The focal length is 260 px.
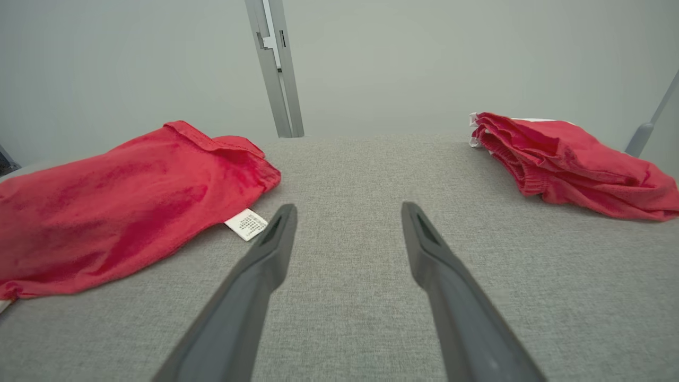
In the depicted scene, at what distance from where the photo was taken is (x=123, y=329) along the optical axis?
177mm

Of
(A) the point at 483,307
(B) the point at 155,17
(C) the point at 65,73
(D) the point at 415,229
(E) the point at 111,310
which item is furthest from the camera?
(C) the point at 65,73

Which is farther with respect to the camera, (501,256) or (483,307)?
(501,256)

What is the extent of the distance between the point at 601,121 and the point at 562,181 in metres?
0.72

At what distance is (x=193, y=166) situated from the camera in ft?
0.83

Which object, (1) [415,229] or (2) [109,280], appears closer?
(1) [415,229]

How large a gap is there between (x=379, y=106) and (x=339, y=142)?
1.132 feet

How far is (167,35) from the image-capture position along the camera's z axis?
0.61 m

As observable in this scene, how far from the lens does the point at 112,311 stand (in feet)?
0.62

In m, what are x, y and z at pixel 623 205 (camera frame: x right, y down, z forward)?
(0.252, 0.014, 0.220)

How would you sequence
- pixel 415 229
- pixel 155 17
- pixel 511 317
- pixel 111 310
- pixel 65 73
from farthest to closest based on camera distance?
pixel 65 73 > pixel 155 17 > pixel 111 310 > pixel 511 317 > pixel 415 229

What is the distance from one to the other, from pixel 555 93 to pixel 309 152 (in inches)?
27.02

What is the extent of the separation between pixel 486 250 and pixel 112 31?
89.9 centimetres

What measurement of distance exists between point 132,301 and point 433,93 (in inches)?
27.55

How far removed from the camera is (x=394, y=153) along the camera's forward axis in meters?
0.35

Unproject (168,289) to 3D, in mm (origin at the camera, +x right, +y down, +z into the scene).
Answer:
(-131, 77, 198)

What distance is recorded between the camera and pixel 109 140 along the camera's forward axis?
0.79 meters

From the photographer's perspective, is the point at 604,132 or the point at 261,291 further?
the point at 604,132

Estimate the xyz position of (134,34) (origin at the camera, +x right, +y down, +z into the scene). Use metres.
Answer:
(-0.498, -0.379, 0.616)

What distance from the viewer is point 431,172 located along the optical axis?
0.989ft

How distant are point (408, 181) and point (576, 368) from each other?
19.5cm

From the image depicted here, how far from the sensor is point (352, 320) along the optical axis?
17.0 centimetres

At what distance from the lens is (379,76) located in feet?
2.12
